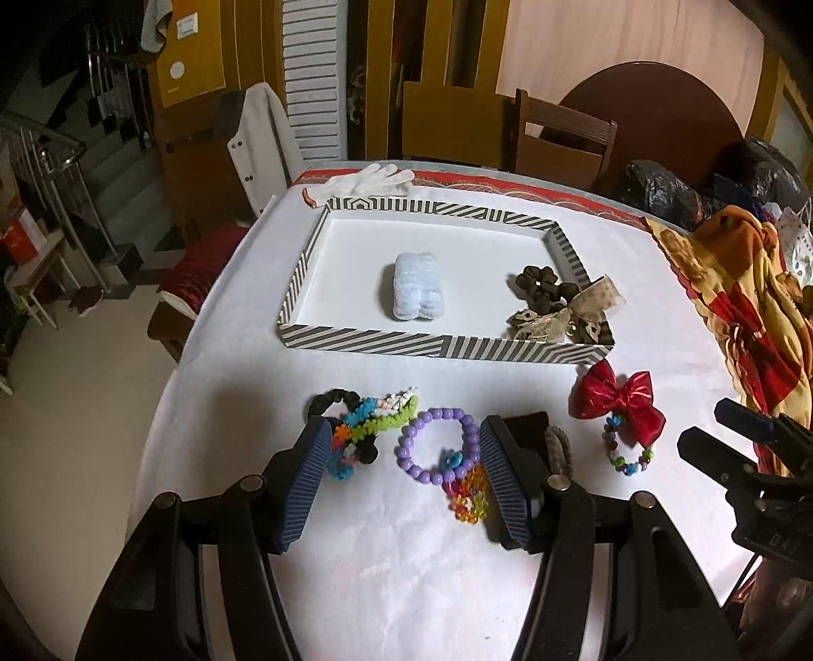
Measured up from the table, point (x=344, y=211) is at 1.6 centimetres.
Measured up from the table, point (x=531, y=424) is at 2.5 centimetres.
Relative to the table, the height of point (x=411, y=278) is 4.3 centimetres.
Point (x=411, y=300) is 3.7 centimetres above the table.
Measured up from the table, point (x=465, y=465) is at 1.7 centimetres.
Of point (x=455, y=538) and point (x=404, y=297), point (x=455, y=538) is lower.
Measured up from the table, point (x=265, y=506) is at 16.1 centimetres.
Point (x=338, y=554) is 0.0 centimetres above the table.
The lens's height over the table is 24.4 centimetres.
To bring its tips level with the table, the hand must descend 11.8 centimetres.
